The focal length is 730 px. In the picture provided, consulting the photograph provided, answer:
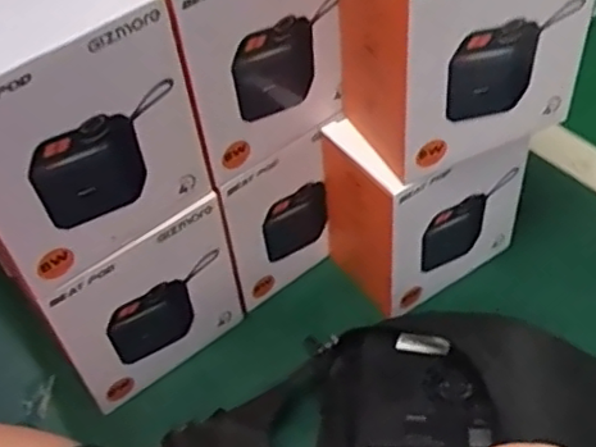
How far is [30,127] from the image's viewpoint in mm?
270

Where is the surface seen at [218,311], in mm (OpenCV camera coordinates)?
(-46, 51, 421)

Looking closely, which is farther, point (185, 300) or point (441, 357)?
point (185, 300)

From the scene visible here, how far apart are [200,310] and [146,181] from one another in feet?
0.350

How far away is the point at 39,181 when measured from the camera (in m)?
0.288

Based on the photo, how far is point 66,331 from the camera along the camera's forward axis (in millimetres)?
350

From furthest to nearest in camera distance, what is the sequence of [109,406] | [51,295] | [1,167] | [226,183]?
[109,406]
[226,183]
[51,295]
[1,167]

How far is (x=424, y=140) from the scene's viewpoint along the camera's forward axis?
33.6 cm

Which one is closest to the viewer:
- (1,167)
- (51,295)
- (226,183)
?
(1,167)

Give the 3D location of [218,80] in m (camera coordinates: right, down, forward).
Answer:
(-0.036, -0.064, 0.323)

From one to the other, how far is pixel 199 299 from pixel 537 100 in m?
0.205

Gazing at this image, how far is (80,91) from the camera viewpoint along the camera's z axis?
0.901ft

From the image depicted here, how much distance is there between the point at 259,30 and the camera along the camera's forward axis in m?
0.319

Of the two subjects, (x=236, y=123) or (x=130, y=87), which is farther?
(x=236, y=123)

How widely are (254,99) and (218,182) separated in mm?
46

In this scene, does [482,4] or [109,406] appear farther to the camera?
[109,406]

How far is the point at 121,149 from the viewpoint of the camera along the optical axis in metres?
0.308

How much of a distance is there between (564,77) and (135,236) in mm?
220

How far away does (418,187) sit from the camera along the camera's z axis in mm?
360

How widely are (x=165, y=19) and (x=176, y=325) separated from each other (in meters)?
0.183

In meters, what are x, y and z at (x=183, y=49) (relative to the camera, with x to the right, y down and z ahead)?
(-0.047, -0.072, 0.298)

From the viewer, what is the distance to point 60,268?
32.3cm

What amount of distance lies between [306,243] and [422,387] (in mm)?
135
